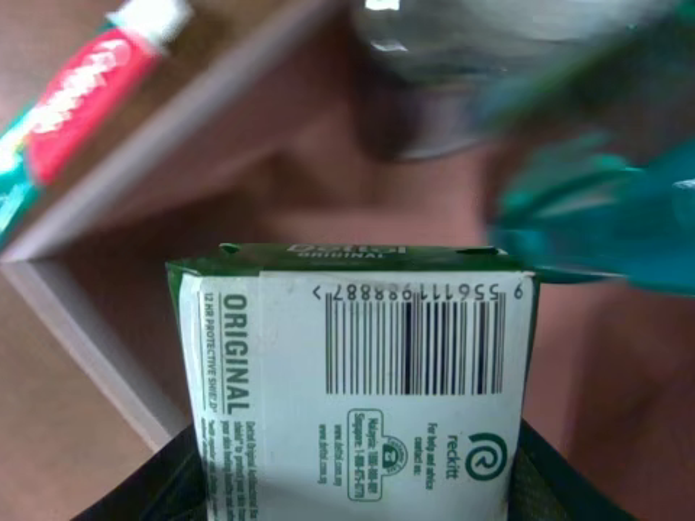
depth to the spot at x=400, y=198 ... 20.8 centimetres.
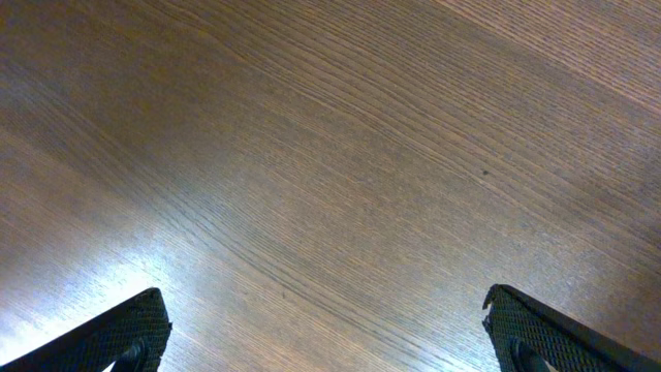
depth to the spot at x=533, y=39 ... 24.3 centimetres.
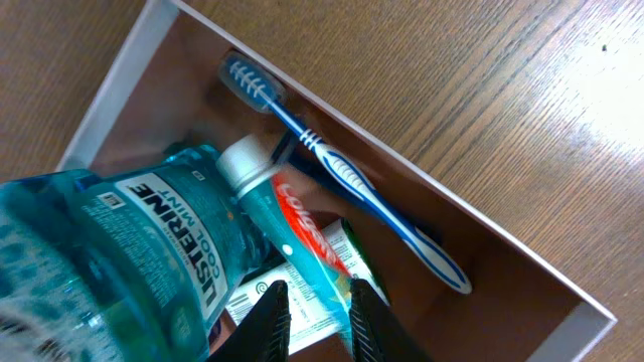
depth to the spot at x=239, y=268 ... 15.5 centimetres.
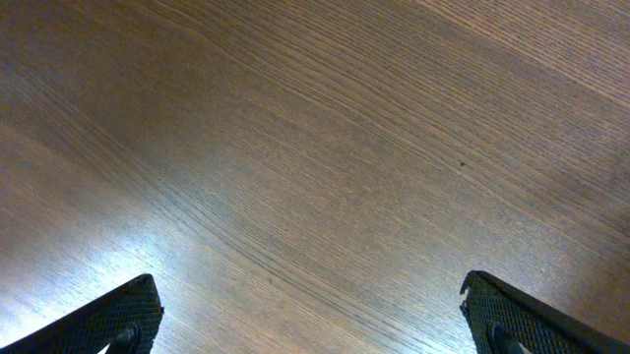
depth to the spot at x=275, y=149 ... 29.2 centimetres.
